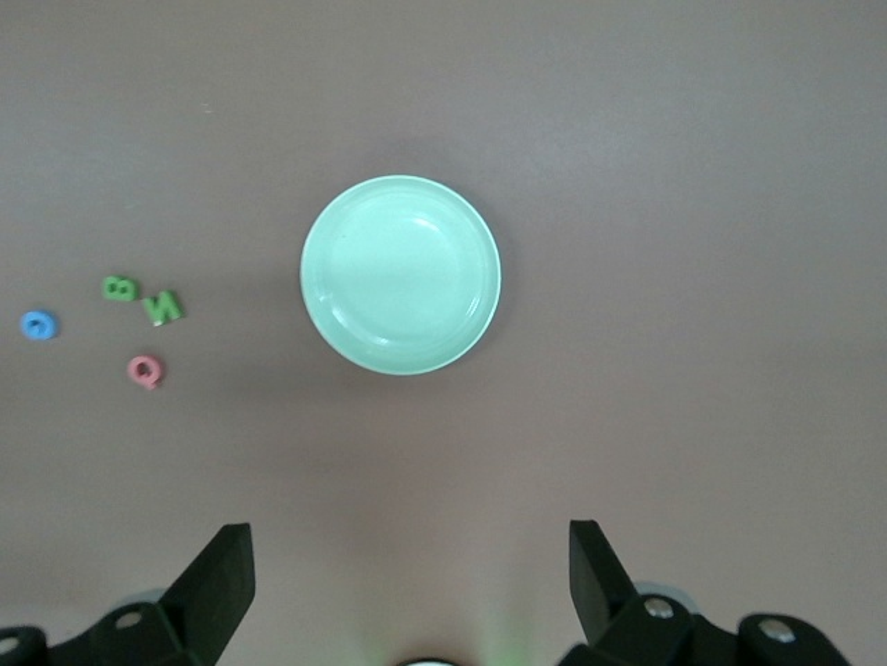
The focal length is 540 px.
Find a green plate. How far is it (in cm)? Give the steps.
Pixel: (402, 276)
Opposite edges: (301, 274), (499, 274)
Apparent size = 499 − 301 = 198 px
Real size ≈ 19.8 cm
Distance from the camera = focal length × real size ÷ apparent size = 540 × 19.8 ÷ 198 = 54.0 cm
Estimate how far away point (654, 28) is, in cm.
49.6
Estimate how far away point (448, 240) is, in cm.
54.4
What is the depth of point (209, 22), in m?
0.506
